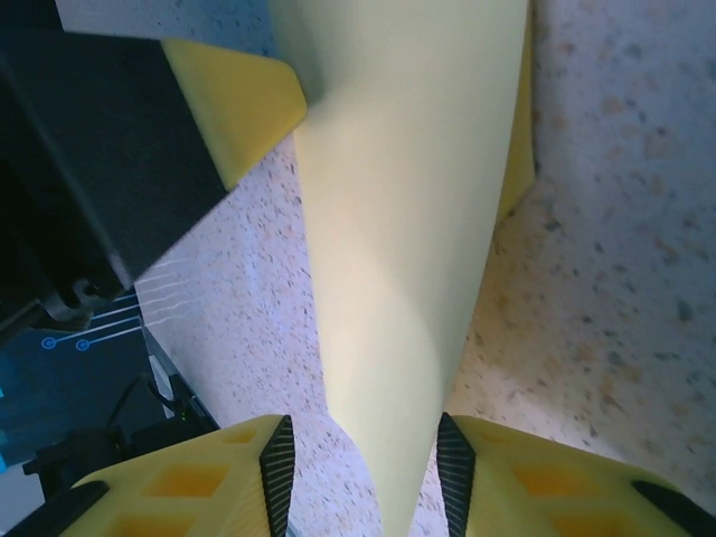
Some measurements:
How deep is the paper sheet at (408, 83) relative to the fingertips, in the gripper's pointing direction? 4.5 cm
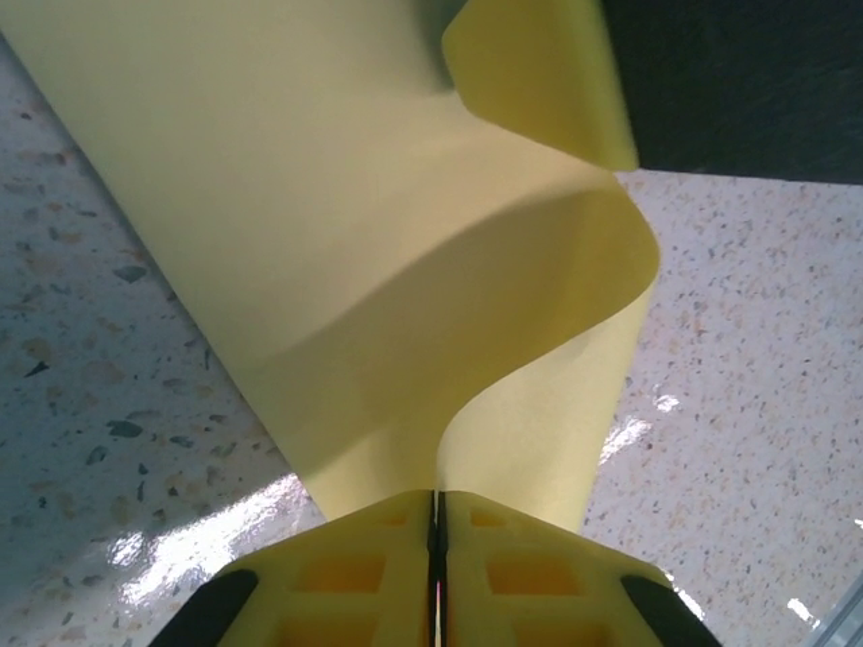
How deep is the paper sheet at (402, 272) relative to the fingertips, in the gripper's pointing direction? 3.3 cm
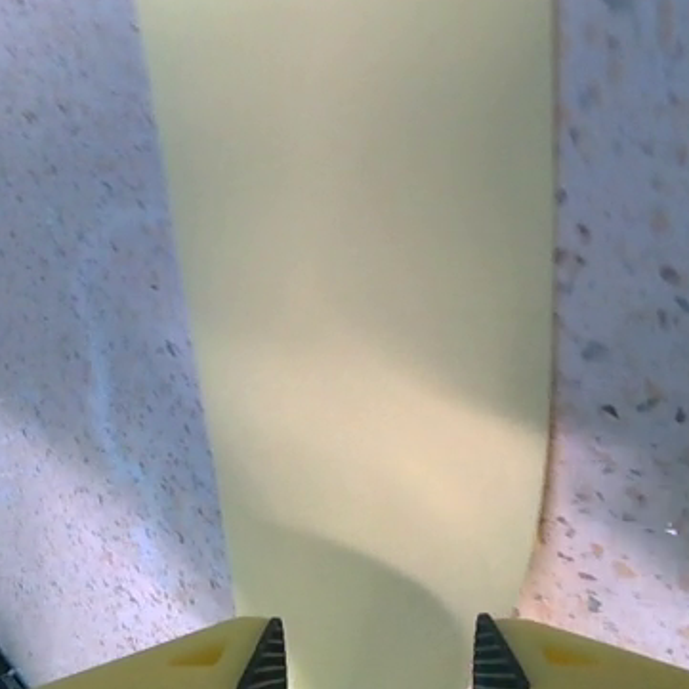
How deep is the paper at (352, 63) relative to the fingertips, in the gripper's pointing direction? 6.1 cm
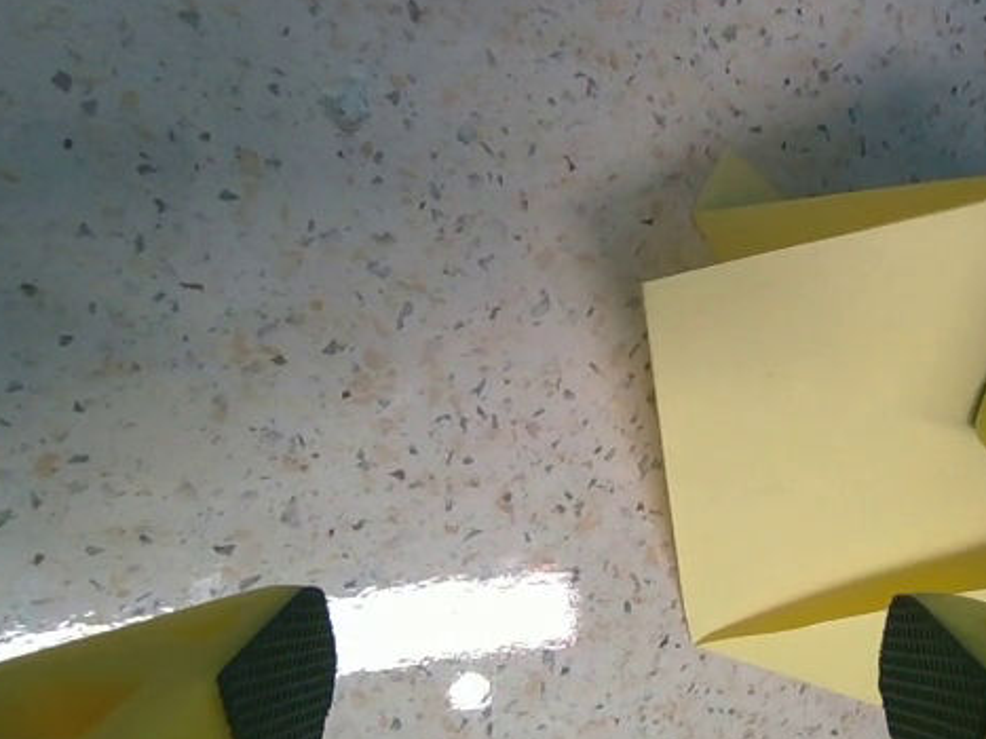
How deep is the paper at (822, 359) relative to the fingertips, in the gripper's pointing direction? 8.0 cm
